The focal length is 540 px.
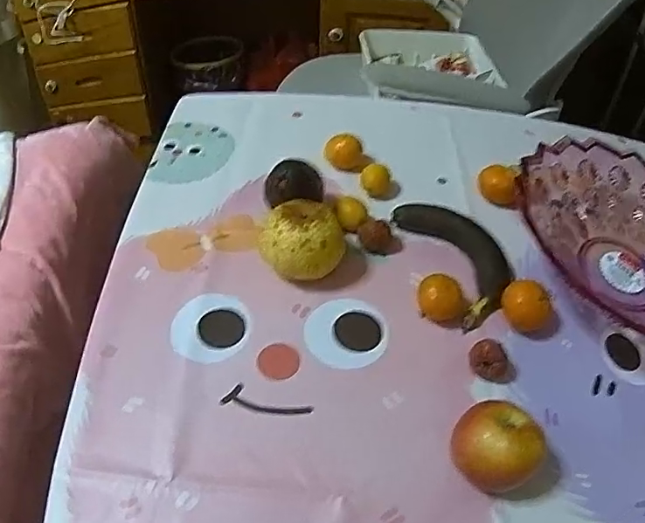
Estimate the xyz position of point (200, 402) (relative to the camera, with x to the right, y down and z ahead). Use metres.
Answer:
(-0.094, 0.106, 0.395)

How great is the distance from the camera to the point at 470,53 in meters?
1.060

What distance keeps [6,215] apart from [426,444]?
68.7 centimetres

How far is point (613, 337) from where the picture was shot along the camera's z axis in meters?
0.446

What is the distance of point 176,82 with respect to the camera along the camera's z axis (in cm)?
166.7

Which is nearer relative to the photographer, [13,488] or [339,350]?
[339,350]

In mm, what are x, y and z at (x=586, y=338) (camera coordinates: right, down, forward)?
(239, 60, 444)

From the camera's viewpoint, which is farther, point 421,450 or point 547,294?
point 547,294

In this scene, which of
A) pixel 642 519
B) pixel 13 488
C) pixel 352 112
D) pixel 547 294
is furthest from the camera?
pixel 352 112

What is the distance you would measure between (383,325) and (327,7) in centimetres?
112.5

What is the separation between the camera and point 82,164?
0.801 metres

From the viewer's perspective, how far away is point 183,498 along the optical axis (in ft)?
1.128

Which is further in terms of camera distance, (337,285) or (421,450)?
(337,285)

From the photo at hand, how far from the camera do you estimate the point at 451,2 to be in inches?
43.51

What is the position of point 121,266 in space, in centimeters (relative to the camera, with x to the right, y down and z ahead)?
(-19.1, -0.1, 48.9)

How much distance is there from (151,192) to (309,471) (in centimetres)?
34.7

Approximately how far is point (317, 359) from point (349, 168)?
24.0 centimetres

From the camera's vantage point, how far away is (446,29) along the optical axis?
52.42 inches

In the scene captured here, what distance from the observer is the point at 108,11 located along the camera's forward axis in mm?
1268

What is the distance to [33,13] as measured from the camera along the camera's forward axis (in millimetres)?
1227

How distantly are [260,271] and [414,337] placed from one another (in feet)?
0.492

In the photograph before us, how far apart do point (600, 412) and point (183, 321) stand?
14.26 inches

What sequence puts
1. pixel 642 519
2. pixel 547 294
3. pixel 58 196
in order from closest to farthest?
1. pixel 642 519
2. pixel 547 294
3. pixel 58 196
